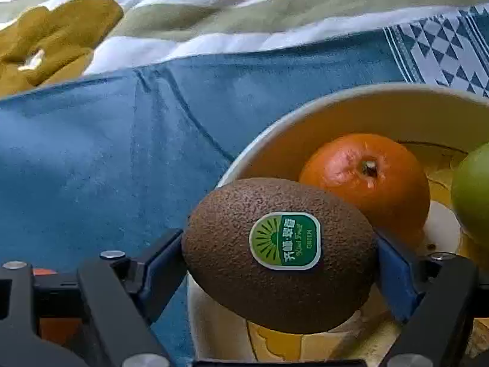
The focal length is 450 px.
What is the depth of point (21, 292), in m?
0.08
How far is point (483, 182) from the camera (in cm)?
17.6
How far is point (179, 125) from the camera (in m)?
0.26
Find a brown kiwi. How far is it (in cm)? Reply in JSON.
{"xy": [310, 300], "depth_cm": 11.6}
